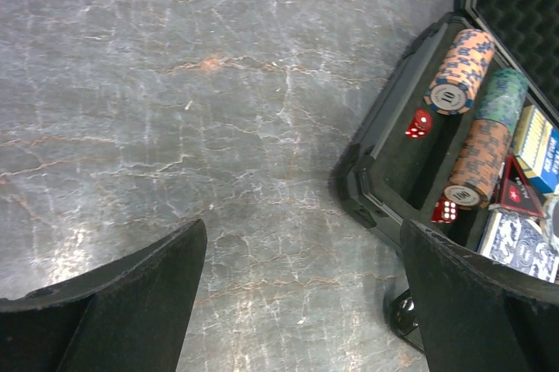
If you compare the poker chip @ (474, 173) and the red triangular marker @ (515, 198), the one nearest the gripper jaws is the poker chip.
The distance from the fingertips to the small red die @ (419, 127) is 16.4 centimetres.
